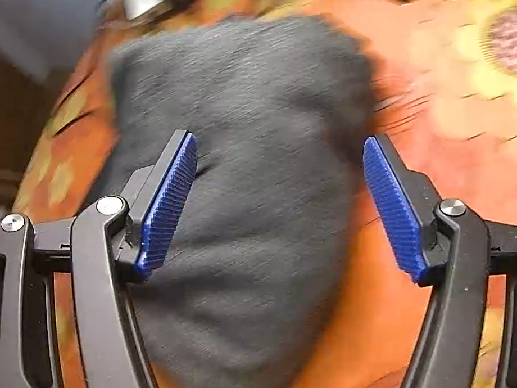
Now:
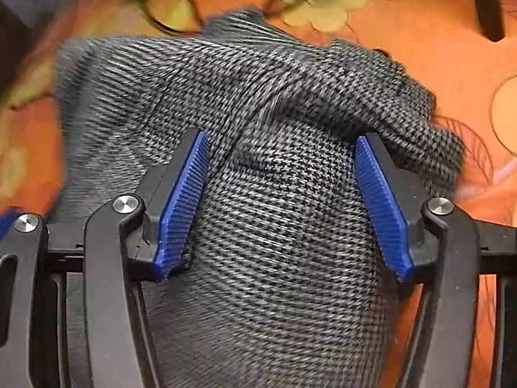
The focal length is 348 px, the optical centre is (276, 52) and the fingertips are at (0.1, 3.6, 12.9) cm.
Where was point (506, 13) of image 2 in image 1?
out of view
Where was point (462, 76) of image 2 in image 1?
[384, 30]
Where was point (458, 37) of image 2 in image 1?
[380, 6]
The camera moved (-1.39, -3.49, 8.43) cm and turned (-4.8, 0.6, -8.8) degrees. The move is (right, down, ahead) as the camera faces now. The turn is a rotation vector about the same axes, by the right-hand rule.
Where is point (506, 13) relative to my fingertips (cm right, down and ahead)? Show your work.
Match in image 1: out of view, so can't triangulate
Depth by eye ≈ 15.8 cm
Right of the camera ≈ 12.5 cm
Down from the camera ≈ -2.1 cm
From the fingertips = (right, down, depth) − fingertips = (12.5, -2.1, 15.8) − (0.1, 3.6, 12.9) = (12.4, -5.7, 2.9) cm
Between the fingers? no
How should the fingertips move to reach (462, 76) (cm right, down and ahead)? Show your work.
Match in image 1: (384, 30)
Lens distortion: too large to triangulate
Depth by eye ≈ 15.0 cm
Right of the camera ≈ 8.9 cm
Down from the camera ≈ 1.2 cm
From the fingertips = (right, down, depth) − fingertips = (8.9, 1.2, 15.0) − (0.1, 3.6, 12.9) = (8.8, -2.4, 2.1) cm
Between the fingers? no
